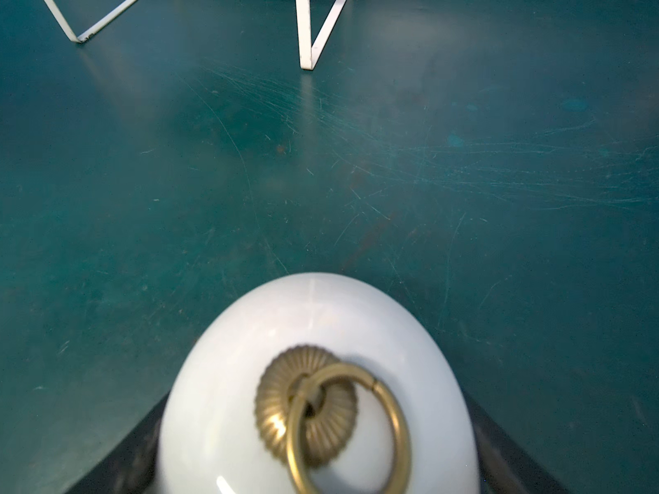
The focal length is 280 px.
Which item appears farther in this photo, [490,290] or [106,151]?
[106,151]

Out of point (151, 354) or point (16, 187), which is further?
point (16, 187)

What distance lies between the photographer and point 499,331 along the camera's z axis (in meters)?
0.166

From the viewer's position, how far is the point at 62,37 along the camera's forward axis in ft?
1.017

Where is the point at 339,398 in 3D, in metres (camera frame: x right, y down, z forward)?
(0.002, 0.033, 0.068)

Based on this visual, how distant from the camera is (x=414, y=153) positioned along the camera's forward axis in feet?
0.754

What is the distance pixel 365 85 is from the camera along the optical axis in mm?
271

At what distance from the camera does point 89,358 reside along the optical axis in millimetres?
146

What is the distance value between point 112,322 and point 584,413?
0.255 meters

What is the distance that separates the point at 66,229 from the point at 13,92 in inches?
8.35

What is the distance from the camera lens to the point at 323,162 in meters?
0.223

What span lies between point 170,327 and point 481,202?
0.725 ft

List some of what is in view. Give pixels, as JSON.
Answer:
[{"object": "freed white canister", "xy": [316, 342]}, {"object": "brass ring", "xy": [351, 427]}]

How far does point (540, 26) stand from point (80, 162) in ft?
1.611

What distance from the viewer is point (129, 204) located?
19.6 cm

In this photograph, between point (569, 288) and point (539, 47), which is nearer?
point (569, 288)

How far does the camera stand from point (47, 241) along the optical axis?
17.9cm

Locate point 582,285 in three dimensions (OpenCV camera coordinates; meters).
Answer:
(0.150, 0.021, 0.181)
